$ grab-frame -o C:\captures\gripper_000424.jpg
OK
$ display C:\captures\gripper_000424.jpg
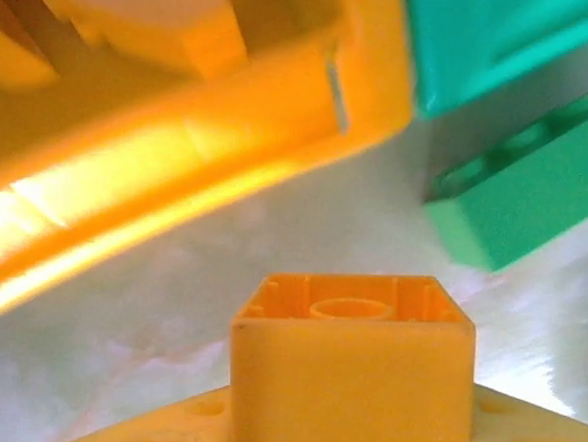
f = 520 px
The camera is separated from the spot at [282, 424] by 6 cm.
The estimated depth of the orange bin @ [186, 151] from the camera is 10 cm.
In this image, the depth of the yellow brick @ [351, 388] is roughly 6 cm.
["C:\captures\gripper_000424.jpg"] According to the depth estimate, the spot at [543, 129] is 12 cm from the camera.
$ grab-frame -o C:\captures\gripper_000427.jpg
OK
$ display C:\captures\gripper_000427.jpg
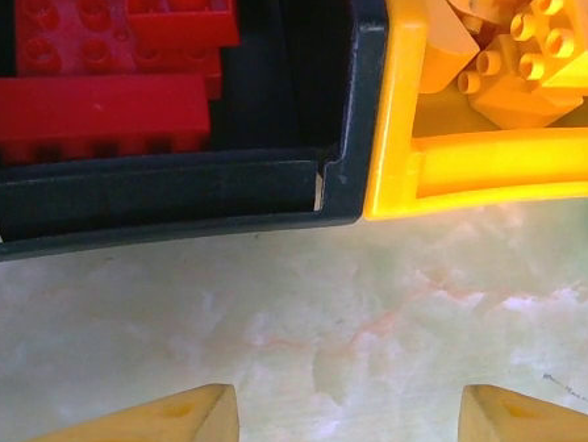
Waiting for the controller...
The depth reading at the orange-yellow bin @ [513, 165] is 17 cm.
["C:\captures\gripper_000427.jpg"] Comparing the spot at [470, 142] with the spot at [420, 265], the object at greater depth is the spot at [420, 265].
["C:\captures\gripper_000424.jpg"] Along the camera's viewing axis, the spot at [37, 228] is 10 cm out.
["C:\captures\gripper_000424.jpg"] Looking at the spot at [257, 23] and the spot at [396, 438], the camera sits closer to the spot at [396, 438].
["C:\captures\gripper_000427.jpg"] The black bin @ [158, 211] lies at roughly 15 cm from the camera.
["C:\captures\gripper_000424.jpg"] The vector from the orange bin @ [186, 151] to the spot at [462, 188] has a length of 6 cm.
